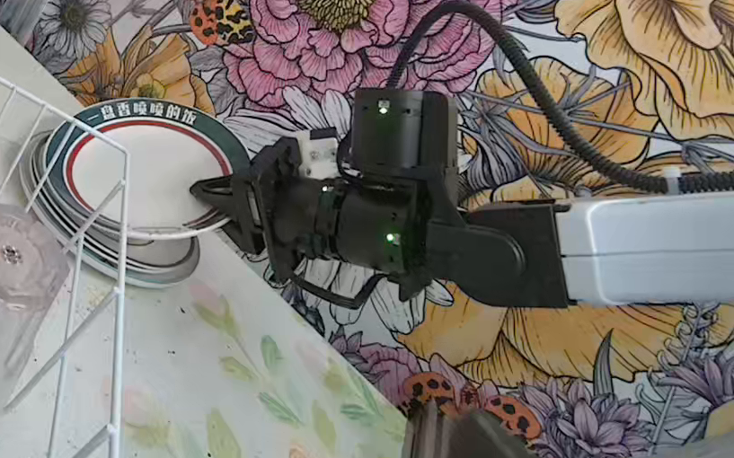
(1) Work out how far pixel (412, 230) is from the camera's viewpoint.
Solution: about 46.1 centimeters
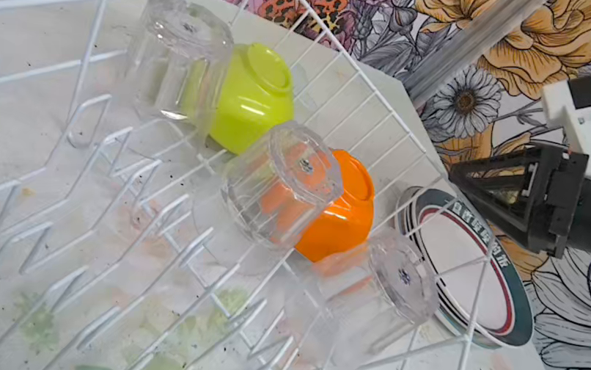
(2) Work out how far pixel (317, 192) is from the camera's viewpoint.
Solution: about 33.8 centimeters
